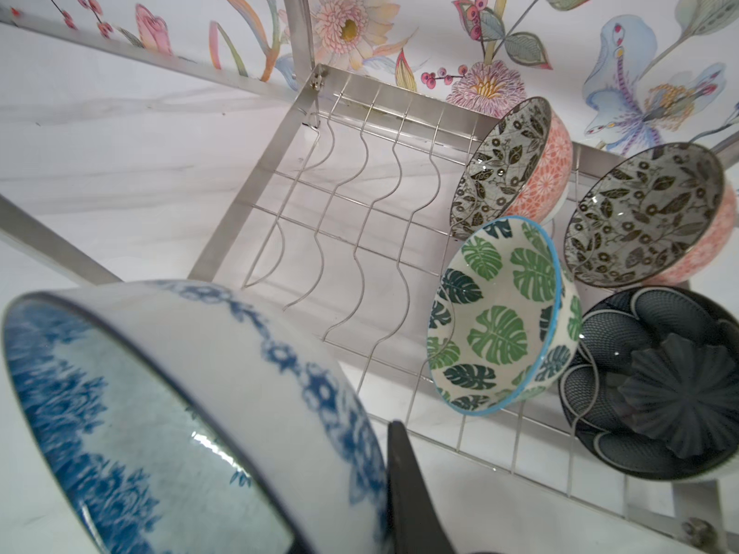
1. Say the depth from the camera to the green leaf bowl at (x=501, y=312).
9.7 in
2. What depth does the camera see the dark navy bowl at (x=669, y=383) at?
8.7 in
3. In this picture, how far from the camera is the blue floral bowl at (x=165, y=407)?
4.6 in
